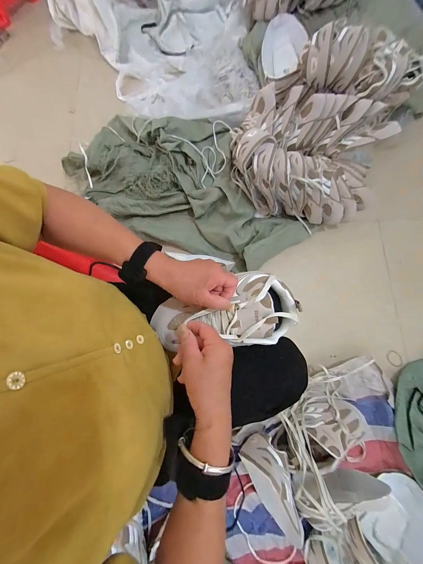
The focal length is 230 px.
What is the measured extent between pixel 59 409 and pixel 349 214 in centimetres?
91.5

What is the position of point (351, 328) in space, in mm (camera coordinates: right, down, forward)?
(467, 156, 757)

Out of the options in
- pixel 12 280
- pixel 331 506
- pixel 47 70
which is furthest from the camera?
pixel 47 70

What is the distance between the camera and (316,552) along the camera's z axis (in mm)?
574

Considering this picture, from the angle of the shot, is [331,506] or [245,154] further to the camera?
[245,154]

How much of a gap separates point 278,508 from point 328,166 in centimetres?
99.7

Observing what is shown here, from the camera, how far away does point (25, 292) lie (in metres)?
0.192

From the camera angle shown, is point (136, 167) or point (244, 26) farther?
point (244, 26)

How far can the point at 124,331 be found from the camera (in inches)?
11.46

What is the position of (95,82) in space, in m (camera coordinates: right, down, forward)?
(-0.519, -0.895, 1.019)

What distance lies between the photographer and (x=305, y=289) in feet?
2.743

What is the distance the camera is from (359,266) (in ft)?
2.599

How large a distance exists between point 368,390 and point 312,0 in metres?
1.349

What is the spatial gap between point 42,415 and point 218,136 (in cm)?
99.9

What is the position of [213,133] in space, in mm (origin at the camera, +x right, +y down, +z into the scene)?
(7, -577, 879)

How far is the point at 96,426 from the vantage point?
0.194 meters

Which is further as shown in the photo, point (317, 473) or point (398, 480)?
point (398, 480)

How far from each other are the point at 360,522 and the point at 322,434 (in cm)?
29.5

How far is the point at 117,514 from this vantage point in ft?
0.628

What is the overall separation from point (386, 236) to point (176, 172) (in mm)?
765

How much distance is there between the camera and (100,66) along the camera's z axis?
0.995 m

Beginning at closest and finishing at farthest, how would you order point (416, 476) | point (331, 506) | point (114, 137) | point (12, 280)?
1. point (12, 280)
2. point (331, 506)
3. point (416, 476)
4. point (114, 137)

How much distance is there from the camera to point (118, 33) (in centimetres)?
99.8
